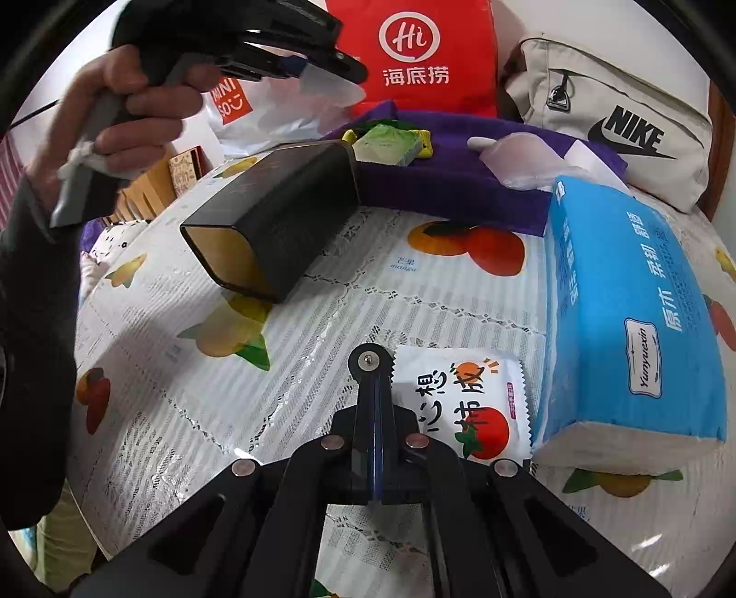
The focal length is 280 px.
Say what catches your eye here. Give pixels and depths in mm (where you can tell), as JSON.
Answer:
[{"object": "dark box", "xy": [276, 221], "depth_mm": 146}, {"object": "white snack packet", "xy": [460, 405], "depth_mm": 113}, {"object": "blue tissue pack", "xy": [630, 322]}]

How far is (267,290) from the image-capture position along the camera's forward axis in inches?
6.58

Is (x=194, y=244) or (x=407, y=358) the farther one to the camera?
(x=194, y=244)

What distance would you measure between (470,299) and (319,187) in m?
0.118

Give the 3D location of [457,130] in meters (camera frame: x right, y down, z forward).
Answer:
(0.111, -0.240, 0.305)

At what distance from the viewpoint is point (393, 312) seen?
0.518ft

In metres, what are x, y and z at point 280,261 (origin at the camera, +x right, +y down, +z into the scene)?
(-0.055, -0.030, 0.158)

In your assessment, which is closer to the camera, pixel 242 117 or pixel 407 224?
pixel 407 224

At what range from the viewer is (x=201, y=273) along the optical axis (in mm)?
215

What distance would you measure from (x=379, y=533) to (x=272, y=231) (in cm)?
15.7

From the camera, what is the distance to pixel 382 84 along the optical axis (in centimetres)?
31.8

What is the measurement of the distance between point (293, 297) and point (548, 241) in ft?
0.561

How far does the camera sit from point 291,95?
0.315m

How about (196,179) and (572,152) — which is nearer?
(572,152)

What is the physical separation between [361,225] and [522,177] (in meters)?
0.126

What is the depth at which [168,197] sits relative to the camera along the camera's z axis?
699mm

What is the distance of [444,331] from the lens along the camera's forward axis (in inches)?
5.70

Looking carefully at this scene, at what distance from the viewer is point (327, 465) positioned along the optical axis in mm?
72
